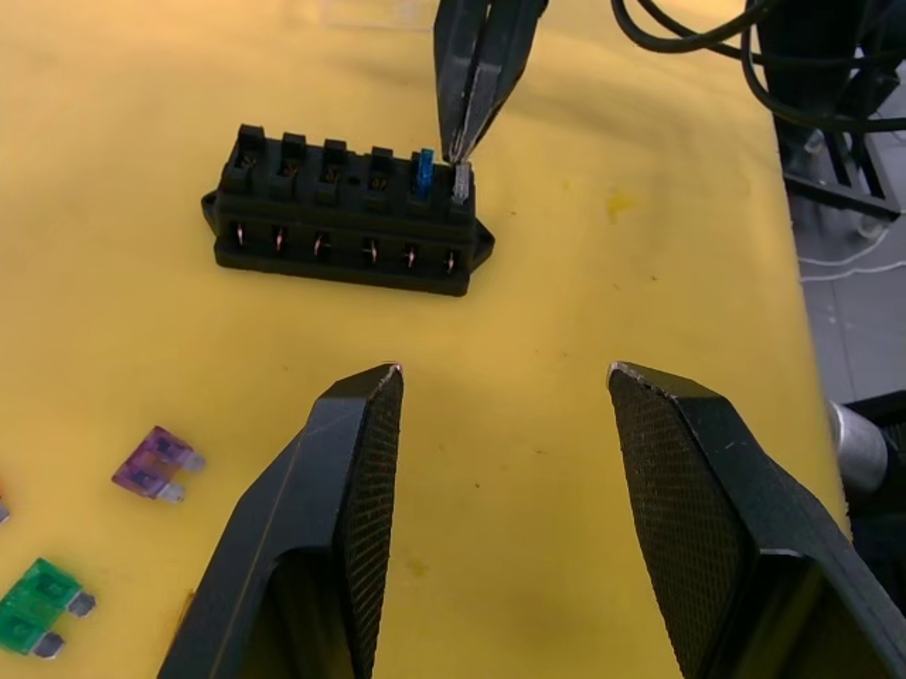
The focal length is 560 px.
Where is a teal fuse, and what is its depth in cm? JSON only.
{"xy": [46, 593], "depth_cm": 13.3}
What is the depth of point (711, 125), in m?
0.31
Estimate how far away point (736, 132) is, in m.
0.31
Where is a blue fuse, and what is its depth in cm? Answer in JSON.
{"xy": [426, 159], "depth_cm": 19.5}
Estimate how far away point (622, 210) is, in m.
0.26
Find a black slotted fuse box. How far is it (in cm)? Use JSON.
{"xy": [297, 208], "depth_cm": 18.8}
